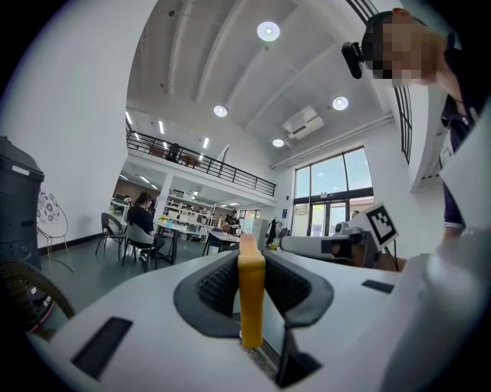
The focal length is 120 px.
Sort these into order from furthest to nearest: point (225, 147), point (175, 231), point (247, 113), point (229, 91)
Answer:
point (225, 147)
point (247, 113)
point (229, 91)
point (175, 231)

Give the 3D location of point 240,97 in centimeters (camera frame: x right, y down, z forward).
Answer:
(-27.2, -422.7, 407.2)

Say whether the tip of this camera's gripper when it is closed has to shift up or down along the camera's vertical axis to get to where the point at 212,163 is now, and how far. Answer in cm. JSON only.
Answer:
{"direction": "up", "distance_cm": 148.8}

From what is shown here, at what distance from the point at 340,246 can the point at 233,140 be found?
6.42 meters

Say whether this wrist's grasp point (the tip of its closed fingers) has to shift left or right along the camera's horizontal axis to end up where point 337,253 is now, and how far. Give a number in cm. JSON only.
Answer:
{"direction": "right", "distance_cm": 11.5}

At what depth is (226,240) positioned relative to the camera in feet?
7.02

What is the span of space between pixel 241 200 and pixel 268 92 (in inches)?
212.12

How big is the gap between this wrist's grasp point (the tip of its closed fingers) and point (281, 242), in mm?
73

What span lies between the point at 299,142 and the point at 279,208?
3584 mm

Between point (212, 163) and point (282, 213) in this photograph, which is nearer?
point (212, 163)

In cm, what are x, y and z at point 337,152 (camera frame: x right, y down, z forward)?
(372.9, -180.6, 385.5)

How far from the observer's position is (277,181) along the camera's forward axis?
6.58m

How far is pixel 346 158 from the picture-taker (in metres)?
3.66

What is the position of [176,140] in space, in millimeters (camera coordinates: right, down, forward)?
(-4421, -3513, 6251)

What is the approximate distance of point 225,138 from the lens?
555.1cm

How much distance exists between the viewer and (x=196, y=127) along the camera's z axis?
191.60 inches

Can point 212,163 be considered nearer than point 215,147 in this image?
Yes

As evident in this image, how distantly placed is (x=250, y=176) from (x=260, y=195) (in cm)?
110.4

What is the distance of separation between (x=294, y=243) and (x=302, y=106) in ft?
18.34

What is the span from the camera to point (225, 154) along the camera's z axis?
5610 mm

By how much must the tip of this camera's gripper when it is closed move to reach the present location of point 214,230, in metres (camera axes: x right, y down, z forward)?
(-0.887, 0.902, 2.973)

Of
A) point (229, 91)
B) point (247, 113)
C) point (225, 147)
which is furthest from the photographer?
point (225, 147)

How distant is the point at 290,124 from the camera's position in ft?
13.25

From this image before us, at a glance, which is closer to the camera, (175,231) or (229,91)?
(175,231)

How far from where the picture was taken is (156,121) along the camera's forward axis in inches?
182.49

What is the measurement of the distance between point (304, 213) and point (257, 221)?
2.54 metres

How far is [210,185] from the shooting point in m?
4.65
